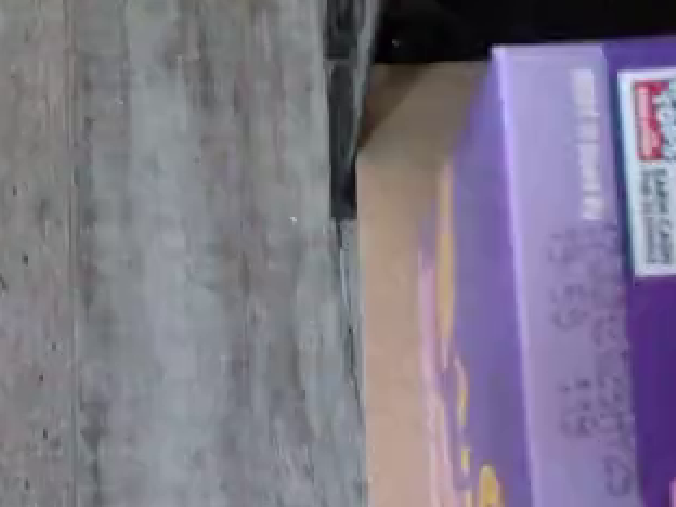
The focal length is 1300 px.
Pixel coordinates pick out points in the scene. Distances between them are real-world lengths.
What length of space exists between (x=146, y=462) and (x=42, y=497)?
3.4 centimetres

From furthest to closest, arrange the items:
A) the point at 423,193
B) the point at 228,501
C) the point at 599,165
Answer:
1. the point at 228,501
2. the point at 423,193
3. the point at 599,165

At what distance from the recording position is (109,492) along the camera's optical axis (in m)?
0.415

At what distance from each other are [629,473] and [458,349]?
0.066 m

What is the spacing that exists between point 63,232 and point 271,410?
0.291 ft

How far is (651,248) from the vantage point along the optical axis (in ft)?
0.496

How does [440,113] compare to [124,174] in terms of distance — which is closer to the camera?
[440,113]

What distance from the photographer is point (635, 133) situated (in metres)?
0.153

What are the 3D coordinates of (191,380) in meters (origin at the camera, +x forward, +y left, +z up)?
(0.421, 0.047, -0.041)

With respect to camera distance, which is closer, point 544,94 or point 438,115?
point 544,94

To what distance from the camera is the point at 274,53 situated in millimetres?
437

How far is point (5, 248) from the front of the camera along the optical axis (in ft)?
1.390

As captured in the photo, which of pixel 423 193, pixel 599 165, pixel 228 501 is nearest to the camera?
pixel 599 165

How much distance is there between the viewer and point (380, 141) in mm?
360

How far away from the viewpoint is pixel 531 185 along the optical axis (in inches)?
6.03

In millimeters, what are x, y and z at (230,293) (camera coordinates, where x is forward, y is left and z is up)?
(425, 35, -13)

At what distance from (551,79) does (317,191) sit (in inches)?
10.96

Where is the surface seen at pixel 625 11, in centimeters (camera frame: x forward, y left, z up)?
(31.7, -7.0, 5.9)

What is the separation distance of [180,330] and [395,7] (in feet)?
0.469

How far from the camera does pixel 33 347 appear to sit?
0.420 m

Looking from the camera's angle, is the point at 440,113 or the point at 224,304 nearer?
the point at 440,113

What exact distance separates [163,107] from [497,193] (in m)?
0.284

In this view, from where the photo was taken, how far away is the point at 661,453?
0.487 feet
